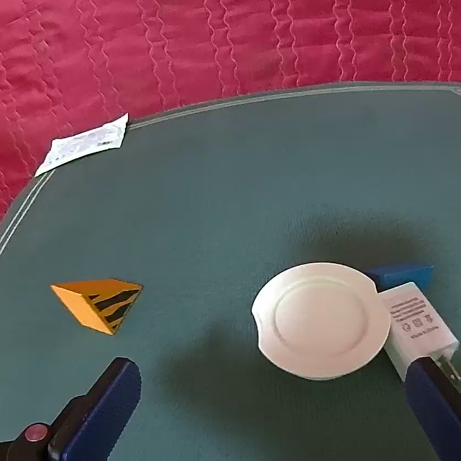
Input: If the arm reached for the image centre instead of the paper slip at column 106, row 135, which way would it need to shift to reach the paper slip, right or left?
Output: Left.
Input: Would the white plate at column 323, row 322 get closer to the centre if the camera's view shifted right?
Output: Yes.
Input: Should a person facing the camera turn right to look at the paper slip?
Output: Yes.
